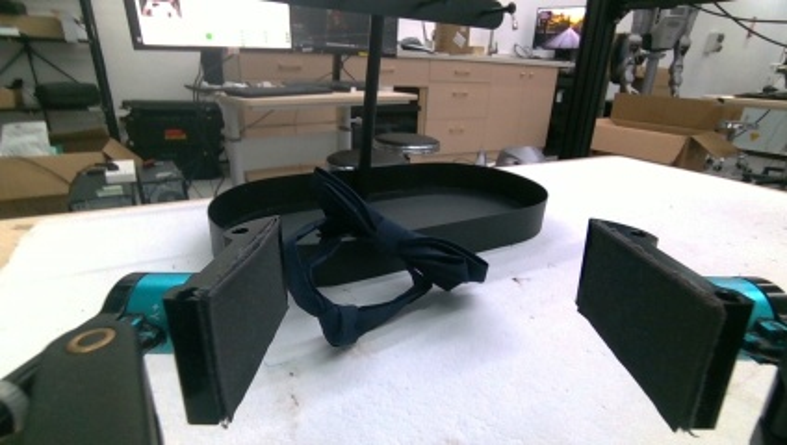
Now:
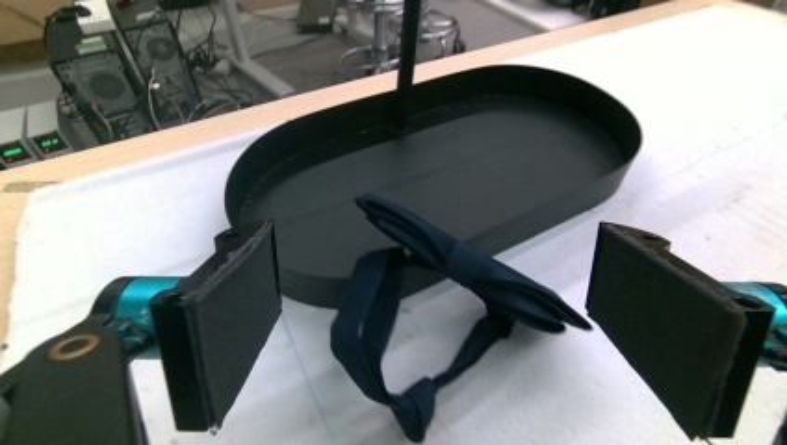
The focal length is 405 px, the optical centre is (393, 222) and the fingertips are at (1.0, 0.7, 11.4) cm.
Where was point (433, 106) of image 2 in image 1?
[390, 189]
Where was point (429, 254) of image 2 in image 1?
[363, 219]
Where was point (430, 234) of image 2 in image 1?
[365, 205]
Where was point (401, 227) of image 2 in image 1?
[342, 192]
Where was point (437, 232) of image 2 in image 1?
[371, 209]
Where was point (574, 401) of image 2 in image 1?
[484, 343]
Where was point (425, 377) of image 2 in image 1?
[354, 305]
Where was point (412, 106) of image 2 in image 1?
[373, 187]
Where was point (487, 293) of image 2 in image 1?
[407, 252]
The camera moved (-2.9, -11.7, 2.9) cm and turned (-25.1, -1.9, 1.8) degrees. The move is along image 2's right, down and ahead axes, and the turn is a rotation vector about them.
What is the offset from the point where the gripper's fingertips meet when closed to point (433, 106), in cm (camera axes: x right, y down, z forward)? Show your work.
Same point in image 1: (390, 189)
Lens distortion: small
Without the rotation = (390, 189) rotated by (25.1, 1.9, -1.8) degrees = (400, -10)
Parallax in y = -10 − 106 = -116 px
Pixels from centre = -10 − 222 = -232 px
Depth = (focal length × move down − pixels from centre × move ahead) ÷ parallax = (405 × (-11.7) − (-232) × 2.9) ÷ (-116) = (-4738.5 − (-672.8)) ÷ (-116) = -4065.7 ÷ (-116) = 35.0 cm
Right of the camera = (x − centre x) × depth ÷ focal length = (433 − 393) × 35.0 ÷ 405 = 3.5 cm
Down from the camera = (y − centre y) × depth ÷ focal length = (106 − 222) × 35.0 ÷ 405 = -10.0 cm
Offset = (right, down, depth) − fingertips = (3.5, -10.0, 35.0) − (1.0, 0.7, 11.4) = (2.5, -10.7, 23.6) cm
If I closed now, would that point be between the fingertips? no
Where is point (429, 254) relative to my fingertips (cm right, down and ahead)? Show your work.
Same point in image 1: (363, 219)
Lens distortion: small
Without the rotation = (363, 219) rotated by (25.1, 1.9, -1.8) degrees = (371, 30)
Parallax in y = 30 − 254 = -224 px
Pixels from centre = 30 − 222 = -192 px
Depth = (focal length × move down − pixels from centre × move ahead) ÷ parallax = (405 × (-11.7) − (-192) × 2.9) ÷ (-224) = (-4738.5 − (-556.8)) ÷ (-224) = -4181.7 ÷ (-224) = 18.7 cm
Right of the camera = (x − centre x) × depth ÷ focal length = (429 − 393) × 18.7 ÷ 405 = 1.7 cm
Down from the camera = (y − centre y) × depth ÷ focal length = (254 − 222) × 18.7 ÷ 405 = 1.5 cm
Offset = (right, down, depth) − fingertips = (1.7, 1.5, 18.7) − (1.0, 0.7, 11.4) = (0.7, 0.8, 7.3) cm
If I closed now, would that point be between the fingertips? no
